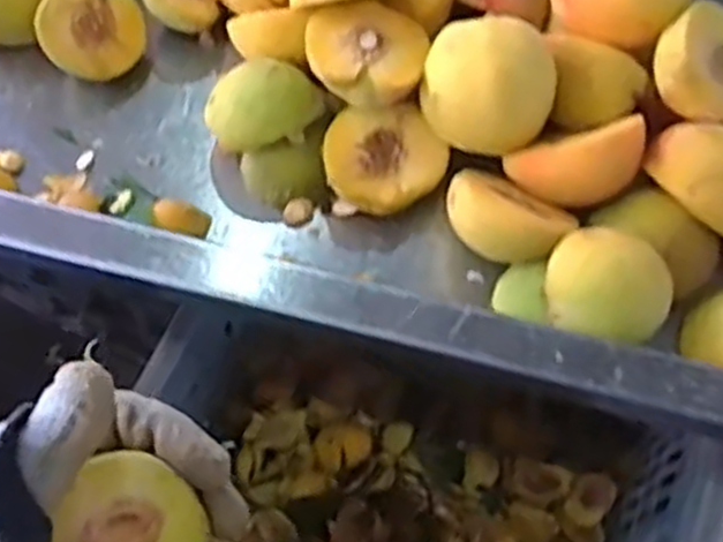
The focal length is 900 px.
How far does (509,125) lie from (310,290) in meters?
0.136

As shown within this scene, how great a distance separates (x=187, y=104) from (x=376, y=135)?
12.4cm

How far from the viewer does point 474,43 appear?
43.8cm

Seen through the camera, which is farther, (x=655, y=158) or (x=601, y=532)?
(x=601, y=532)

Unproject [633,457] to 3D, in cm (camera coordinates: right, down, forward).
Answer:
(21.8, 14.9, 73.3)

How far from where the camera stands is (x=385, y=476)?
2.303ft

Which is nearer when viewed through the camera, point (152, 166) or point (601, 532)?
point (152, 166)

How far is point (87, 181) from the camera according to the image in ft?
1.595

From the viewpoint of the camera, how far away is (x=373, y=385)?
2.413ft

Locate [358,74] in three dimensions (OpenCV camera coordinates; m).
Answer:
(-0.002, -0.099, 0.449)

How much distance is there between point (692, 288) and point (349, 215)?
7.00 inches

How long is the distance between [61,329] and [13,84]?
388 millimetres

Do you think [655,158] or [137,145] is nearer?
[655,158]

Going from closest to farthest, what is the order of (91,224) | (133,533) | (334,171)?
(133,533) → (91,224) → (334,171)

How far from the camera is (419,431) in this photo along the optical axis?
2.370 feet

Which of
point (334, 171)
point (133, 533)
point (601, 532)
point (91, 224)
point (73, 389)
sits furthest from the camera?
point (601, 532)

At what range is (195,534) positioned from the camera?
31.1 cm

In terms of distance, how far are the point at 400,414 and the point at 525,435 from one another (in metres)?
0.105

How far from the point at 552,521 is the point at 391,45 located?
426mm

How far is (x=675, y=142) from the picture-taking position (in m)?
0.450

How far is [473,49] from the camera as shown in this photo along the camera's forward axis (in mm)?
436

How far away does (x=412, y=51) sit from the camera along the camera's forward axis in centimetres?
46.1

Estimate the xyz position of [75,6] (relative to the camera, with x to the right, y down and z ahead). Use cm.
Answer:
(-16.4, -15.2, 50.4)
